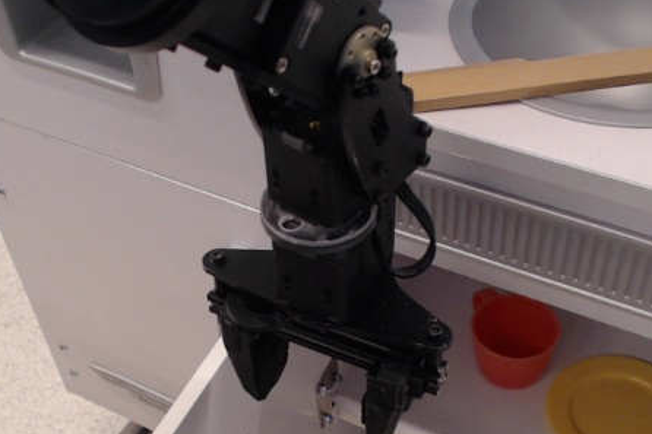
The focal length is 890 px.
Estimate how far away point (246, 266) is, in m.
0.346
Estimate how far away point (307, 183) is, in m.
0.281
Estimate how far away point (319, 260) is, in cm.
30.4
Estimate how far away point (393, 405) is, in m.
0.337
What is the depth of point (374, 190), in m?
0.282
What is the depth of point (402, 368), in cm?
32.9
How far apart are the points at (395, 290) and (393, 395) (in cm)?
4.0
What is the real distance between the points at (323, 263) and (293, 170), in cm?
3.8
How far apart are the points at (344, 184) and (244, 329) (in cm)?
9.1
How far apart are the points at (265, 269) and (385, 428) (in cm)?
7.8
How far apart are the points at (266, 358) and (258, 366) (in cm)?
0.7
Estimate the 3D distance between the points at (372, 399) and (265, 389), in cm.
6.3
